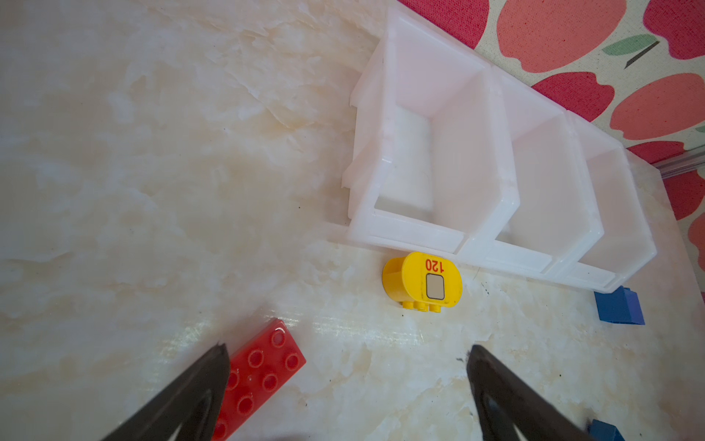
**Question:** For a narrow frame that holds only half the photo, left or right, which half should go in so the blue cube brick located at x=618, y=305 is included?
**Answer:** right

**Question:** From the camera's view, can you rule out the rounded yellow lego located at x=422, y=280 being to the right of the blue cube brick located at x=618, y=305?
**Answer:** yes

